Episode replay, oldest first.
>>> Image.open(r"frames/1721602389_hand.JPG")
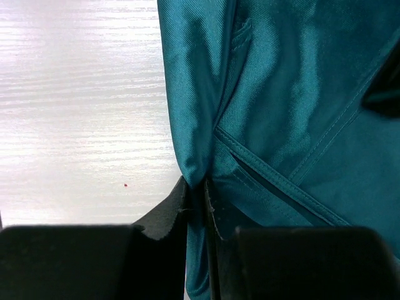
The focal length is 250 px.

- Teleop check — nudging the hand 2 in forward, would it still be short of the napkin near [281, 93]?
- no
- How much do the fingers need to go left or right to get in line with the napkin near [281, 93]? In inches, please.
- right: 1.9 in
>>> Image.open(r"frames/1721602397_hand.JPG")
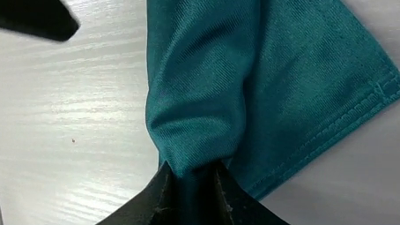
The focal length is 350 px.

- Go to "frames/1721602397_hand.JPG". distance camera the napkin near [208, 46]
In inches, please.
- approx. 4.8 in
